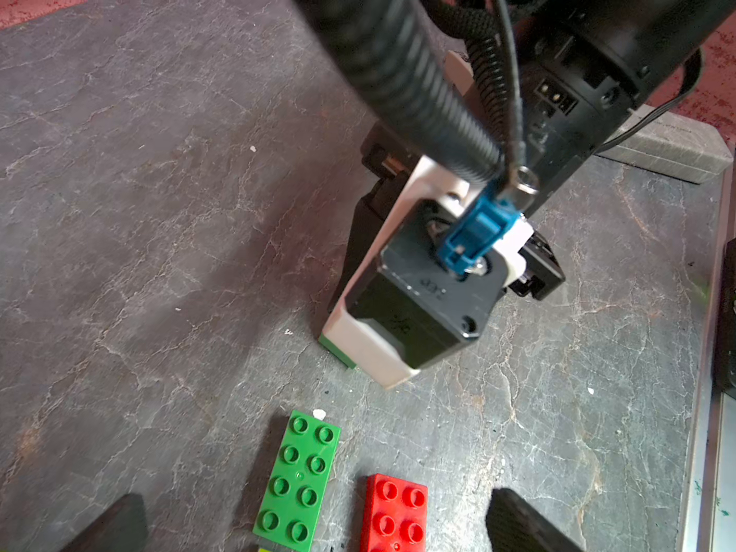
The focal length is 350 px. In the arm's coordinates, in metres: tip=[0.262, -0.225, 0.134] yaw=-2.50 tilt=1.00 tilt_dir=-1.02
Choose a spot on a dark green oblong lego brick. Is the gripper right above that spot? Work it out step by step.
Dark green oblong lego brick: pixel (305, 456)
Where the gripper would land: (288, 517)
Error right in the image ≈ 0.009 m
Error up in the image ≈ 0.028 m
Image right, in the arm's axes = (cos(yaw), sin(yaw)) = (cos(-2.50), sin(-2.50)) = (-0.801, -0.598)
Image up, in the arm's axes = (-sin(yaw), cos(yaw)) = (0.598, -0.801)
Move = error right * image right + error up * image up = 0.009 * (-0.801, -0.598) + 0.028 * (0.598, -0.801) = (0.010, -0.028) m
Goal = tip + move = (0.262, -0.225) + (0.010, -0.028) = (0.272, -0.253) m
Length of the move = sqrt(0.010^2 + (-0.028)^2) = 0.030 m
Lined up (within 0.02 m)? 0.030 >= 0.02, so no
